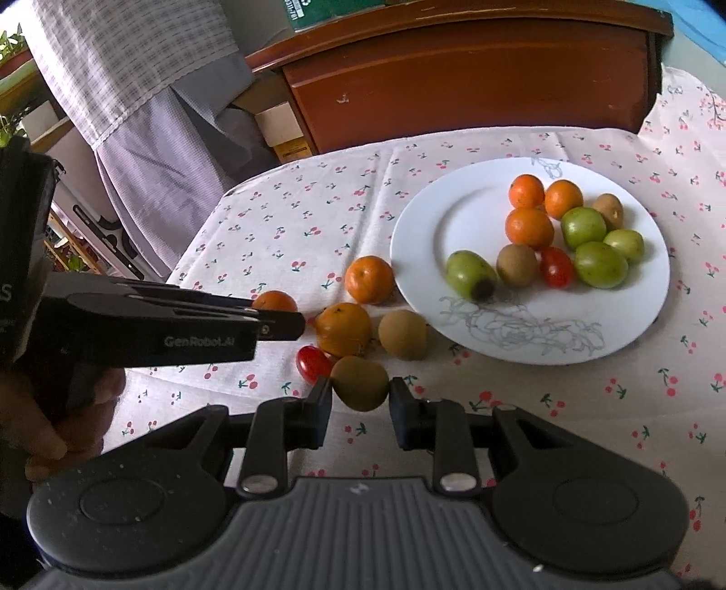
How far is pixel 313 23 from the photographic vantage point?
10.40 inches

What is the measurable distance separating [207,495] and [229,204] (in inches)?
16.81

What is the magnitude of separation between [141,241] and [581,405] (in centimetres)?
79.7

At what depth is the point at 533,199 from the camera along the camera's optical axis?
210 mm

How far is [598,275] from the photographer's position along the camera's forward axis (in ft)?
0.526

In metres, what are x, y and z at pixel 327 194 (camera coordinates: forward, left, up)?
(0.344, 0.033, 0.117)

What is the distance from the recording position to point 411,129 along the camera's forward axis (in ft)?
1.171

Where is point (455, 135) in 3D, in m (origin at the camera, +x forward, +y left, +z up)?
(0.337, -0.109, 0.191)

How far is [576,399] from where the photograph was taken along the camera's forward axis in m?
0.142

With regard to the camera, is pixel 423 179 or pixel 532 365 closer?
pixel 532 365

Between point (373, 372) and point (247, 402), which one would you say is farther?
point (247, 402)

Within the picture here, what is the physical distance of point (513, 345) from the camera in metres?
0.163

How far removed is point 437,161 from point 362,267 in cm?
17.6

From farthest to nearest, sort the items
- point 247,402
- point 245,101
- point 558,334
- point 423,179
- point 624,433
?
point 245,101, point 423,179, point 247,402, point 558,334, point 624,433

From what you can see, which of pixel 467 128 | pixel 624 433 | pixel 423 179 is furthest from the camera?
pixel 467 128

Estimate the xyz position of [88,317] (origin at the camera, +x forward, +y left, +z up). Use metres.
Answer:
(0.088, 0.092, -0.004)

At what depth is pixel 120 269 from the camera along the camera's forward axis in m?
0.705

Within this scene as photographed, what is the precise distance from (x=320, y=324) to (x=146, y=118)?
538 mm

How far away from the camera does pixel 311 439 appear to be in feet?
0.311

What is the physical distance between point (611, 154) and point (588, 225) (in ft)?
0.554

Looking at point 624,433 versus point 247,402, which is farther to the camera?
point 247,402

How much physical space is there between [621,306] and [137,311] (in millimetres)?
237

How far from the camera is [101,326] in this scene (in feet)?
0.298
